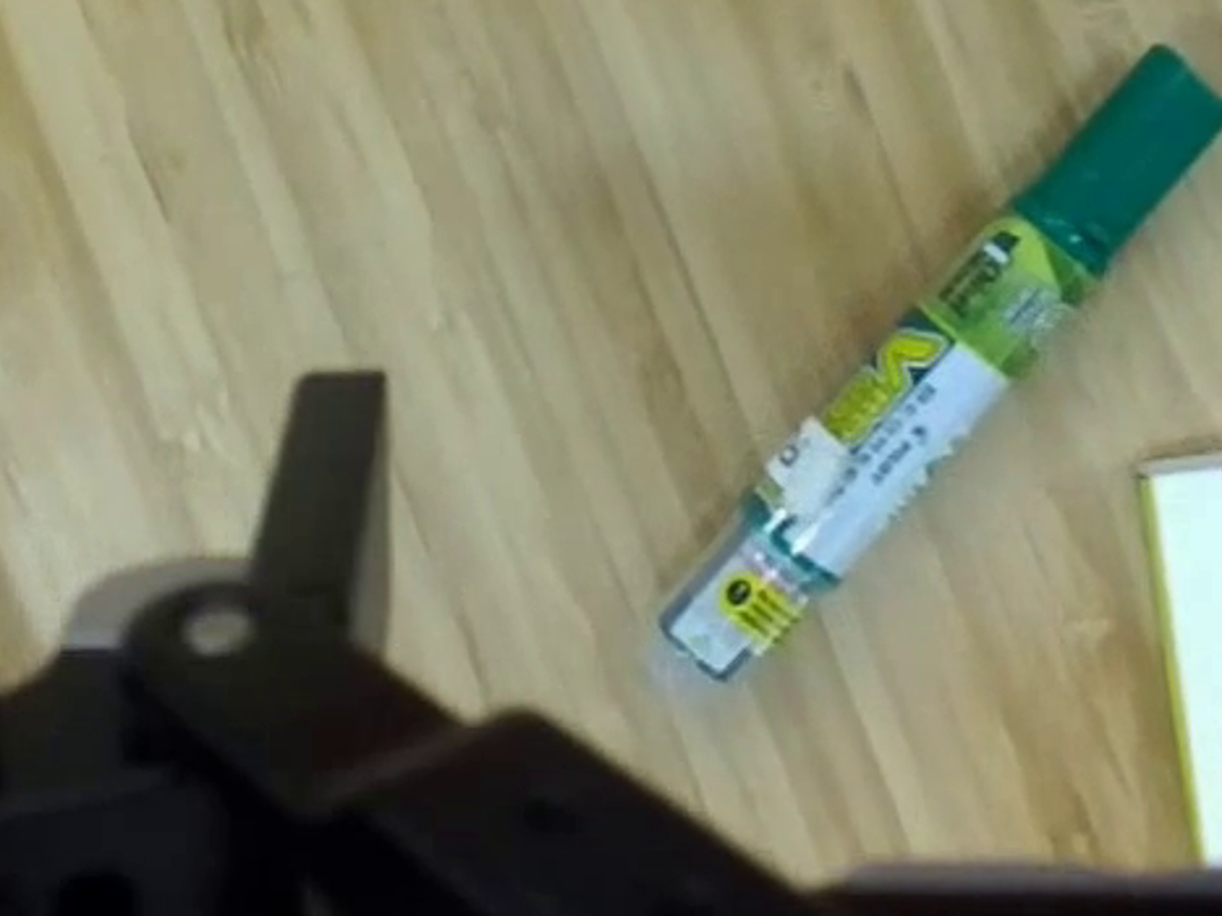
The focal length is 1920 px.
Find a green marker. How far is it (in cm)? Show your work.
Pixel: (825, 501)
Endpoints: (683, 655), (1199, 82)
Span in the image = √((1199 − 683)² + (655 − 82)²) = 771 px
True span ≈ 12.5 cm
Depth = focal length × true span / span in the image = 1920 × 12.5 / 771 = 31.1 cm
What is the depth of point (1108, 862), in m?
0.332
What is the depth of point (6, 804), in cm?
10.9
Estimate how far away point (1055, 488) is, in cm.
33.0
